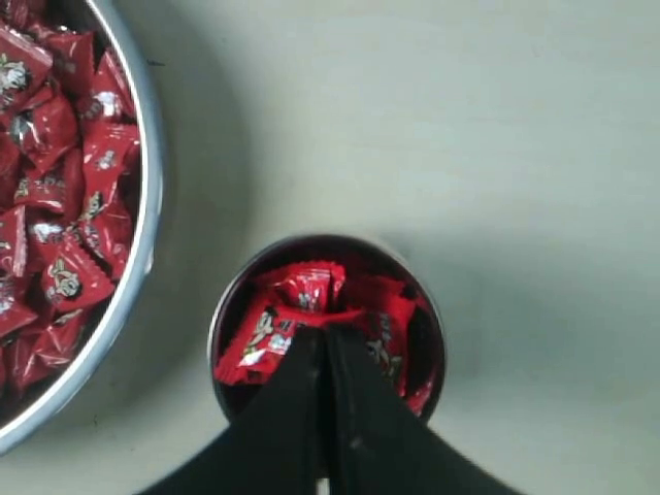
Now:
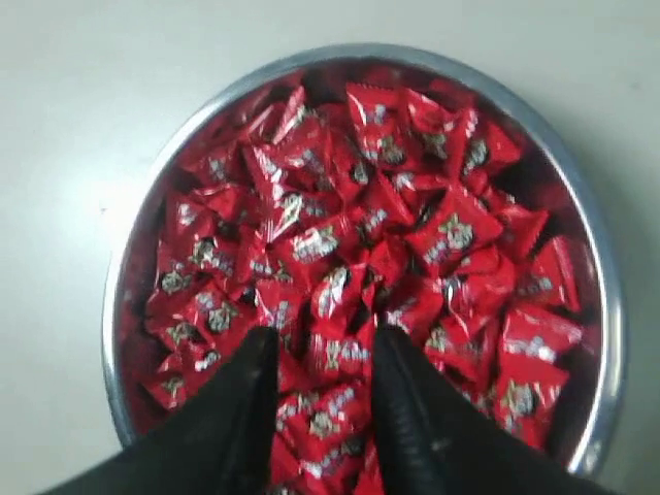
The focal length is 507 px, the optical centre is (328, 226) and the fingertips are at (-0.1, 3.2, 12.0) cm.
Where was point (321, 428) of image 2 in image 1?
out of view
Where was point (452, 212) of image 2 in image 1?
[1, 53]
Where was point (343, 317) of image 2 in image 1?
out of view
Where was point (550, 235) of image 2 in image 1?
[101, 52]
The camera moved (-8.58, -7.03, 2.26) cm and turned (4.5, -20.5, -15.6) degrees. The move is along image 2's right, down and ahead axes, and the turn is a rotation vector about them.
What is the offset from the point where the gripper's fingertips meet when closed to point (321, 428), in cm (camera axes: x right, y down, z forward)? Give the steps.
In image 1: out of view, so can't triangulate
Depth ≈ 22.5 cm
Right of the camera = (x - centre x) · depth / focal length = (321 - 328) · 22.5 / 507 = -0.3 cm
Down from the camera = (y - centre y) · depth / focal length = (428 - 226) · 22.5 / 507 = 9.0 cm
Offset = (right, down, depth) - fingertips = (-0.3, 9.0, 22.5) - (-0.1, 3.2, 12.0) = (-0.2, 5.8, 10.5) cm
Between the fingers? no
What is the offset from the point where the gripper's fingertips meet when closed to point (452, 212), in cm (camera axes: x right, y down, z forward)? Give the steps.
In image 1: (1, 53)
Lens distortion: small
Corrected for the turn = (1, 53) rotated by (-4.5, 20.5, 15.6) degrees = (263, 68)
Disparity in x = 263 - 452 = -189 px
Pixels from centre = 263 - 328 = -65 px
Depth = (focal length · move right - pixels from centre · move ahead) / disparity = (507 · (-8.58) - (-65) · 2.26) / (-189) = (-4350.06 - (-146.9)) / (-189) = -4203.16 / (-189) = 22.2 cm
Right of the camera = (x - centre x) · depth / focal length = (452 - 328) · 22.2 / 507 = 5.4 cm
Down from the camera = (y - centre y) · depth / focal length = (212 - 226) · 22.2 / 507 = -0.6 cm
Offset = (right, down, depth) - fingertips = (5.4, -0.6, 22.2) - (-0.1, 3.2, 12.0) = (5.5, -3.8, 10.2) cm
Between the fingers? no
